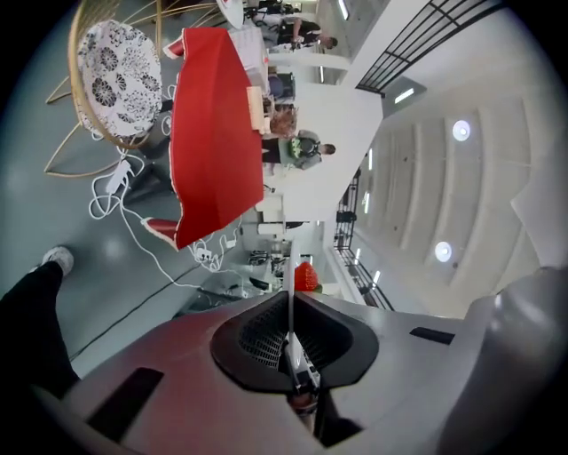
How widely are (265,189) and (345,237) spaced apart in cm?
450.0

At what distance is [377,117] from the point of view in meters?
2.82

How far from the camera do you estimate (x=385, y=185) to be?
226.44 inches

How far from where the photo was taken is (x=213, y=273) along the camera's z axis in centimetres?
147.2

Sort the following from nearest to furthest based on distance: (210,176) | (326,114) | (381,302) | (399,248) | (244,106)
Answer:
(210,176)
(244,106)
(326,114)
(381,302)
(399,248)

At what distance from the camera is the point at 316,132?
2.99m

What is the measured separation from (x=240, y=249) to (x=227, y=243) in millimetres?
521

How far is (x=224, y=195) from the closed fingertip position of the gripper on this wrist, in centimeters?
38.4

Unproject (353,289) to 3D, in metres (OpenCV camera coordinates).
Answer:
(1.813, 1.762, 3.343)

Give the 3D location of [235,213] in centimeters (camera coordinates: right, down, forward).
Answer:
(-19.8, -4.6, 48.4)

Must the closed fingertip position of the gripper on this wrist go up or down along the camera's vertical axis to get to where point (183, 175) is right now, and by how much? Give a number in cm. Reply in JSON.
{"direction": "up", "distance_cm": 19.3}

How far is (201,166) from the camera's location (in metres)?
0.30

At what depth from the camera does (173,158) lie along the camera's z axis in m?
0.28

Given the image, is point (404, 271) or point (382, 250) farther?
point (382, 250)

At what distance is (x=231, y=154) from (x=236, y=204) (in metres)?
0.19

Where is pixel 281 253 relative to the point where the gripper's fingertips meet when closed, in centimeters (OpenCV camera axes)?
(-36.8, 143.3, 702.0)

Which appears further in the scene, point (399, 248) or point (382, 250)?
point (382, 250)

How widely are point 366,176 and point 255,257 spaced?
7.22 m

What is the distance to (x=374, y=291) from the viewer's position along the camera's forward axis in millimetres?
3824

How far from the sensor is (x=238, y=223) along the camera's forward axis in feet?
7.69

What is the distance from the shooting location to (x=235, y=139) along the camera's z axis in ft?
1.45

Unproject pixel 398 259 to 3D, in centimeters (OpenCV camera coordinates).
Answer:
(499.5, 150.7, 507.2)

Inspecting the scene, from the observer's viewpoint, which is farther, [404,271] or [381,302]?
[404,271]

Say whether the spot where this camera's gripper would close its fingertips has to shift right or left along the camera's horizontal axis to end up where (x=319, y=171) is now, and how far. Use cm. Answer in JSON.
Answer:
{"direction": "right", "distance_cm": 81.7}

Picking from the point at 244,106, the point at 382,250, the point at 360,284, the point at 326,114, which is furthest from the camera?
the point at 382,250

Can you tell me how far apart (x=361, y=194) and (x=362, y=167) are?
1483 millimetres

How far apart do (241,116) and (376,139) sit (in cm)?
850.8
